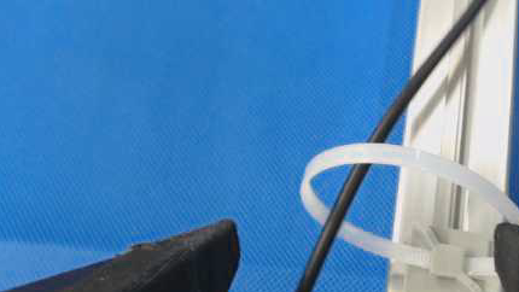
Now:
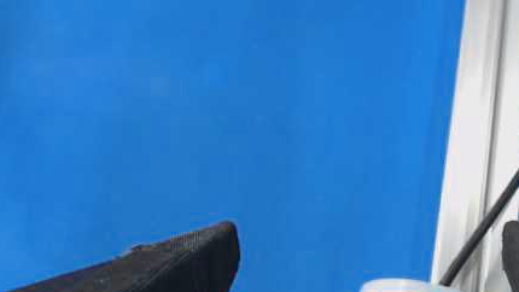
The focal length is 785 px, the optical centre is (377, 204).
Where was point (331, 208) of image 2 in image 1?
[273, 102]
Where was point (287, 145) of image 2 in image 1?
[218, 27]
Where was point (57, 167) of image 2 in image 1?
out of view
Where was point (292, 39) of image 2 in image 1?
out of view
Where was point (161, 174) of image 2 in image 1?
[57, 64]
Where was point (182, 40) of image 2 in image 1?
out of view
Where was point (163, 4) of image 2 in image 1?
out of view
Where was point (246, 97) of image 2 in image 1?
out of view
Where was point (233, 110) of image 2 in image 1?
out of view
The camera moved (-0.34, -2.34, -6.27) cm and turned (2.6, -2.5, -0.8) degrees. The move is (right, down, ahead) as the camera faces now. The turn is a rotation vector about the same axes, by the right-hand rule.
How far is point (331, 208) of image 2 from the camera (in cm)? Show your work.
Match in image 1: (273, 102)
Lens distortion: small
With the camera's turn undone = (273, 102) rotated by (-2.6, 2.5, 0.8) degrees = (309, 137)
Shift in y = 137 - 208 = -71 px
Pixels from centre = 137 - 204 = -67 px
Depth = (focal length * move down - pixels from centre * move ahead) / shift = (785 * (-2.34) - (-67) * (-6.27)) / (-71) = (-1836.9 - 420.09) / (-71) = -2256.99 / (-71) = 31.8 cm
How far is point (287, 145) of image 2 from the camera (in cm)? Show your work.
Match in image 1: (218, 27)
Lens distortion: small
With the camera's turn undone = (218, 27) rotated by (-2.6, 2.5, 0.8) degrees = (257, 63)
Shift in y = 63 - 145 = -82 px
Pixels from centre = 63 - 204 = -141 px
Depth = (focal length * move down - pixels from centre * move ahead) / shift = (785 * (-2.34) - (-141) * (-6.27)) / (-82) = (-1836.9 - 884.07) / (-82) = -2720.97 / (-82) = 33.2 cm
